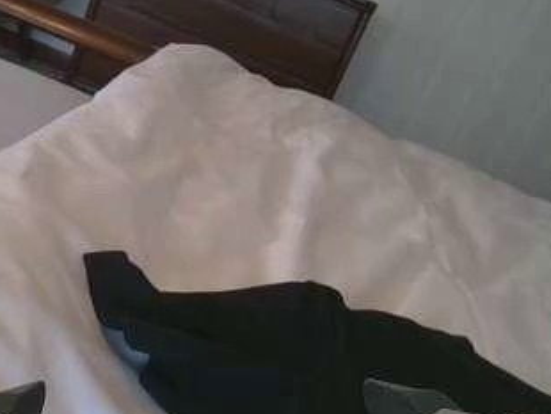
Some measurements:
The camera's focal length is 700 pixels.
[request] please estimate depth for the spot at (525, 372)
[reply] 0.646 m.
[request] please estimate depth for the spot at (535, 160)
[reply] 3.705 m.
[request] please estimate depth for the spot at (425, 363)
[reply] 0.522 m.
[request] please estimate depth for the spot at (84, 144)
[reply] 0.640 m.
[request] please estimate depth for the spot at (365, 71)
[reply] 3.559 m.
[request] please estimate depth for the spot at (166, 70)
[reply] 1.187 m.
